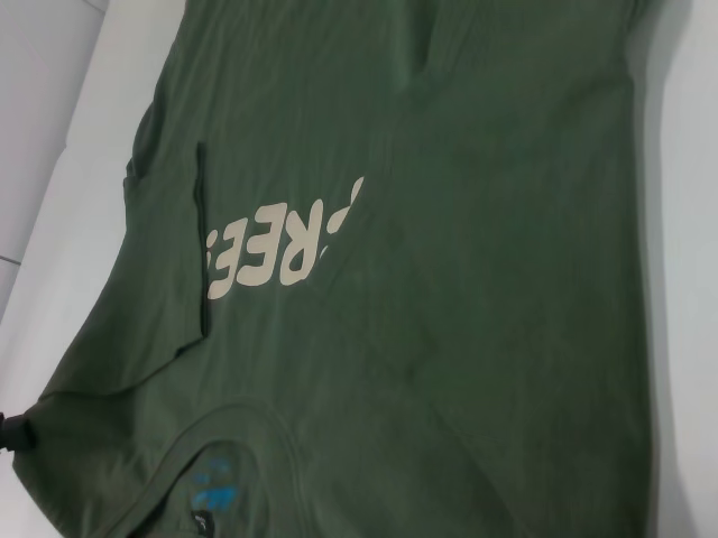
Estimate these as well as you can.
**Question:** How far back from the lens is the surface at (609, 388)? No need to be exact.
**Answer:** 23cm

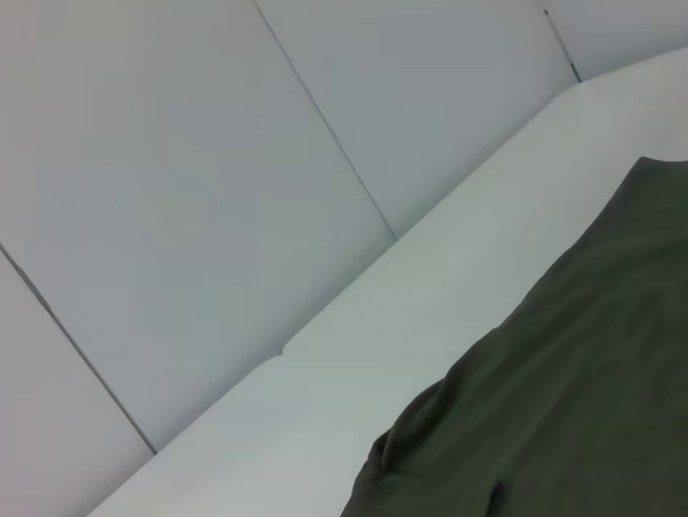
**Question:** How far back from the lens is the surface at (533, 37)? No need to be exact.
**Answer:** 118cm

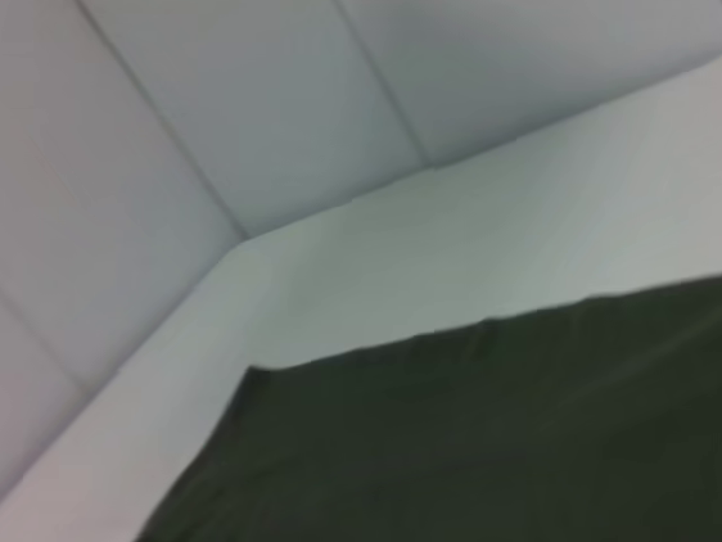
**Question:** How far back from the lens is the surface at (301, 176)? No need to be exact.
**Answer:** 114cm

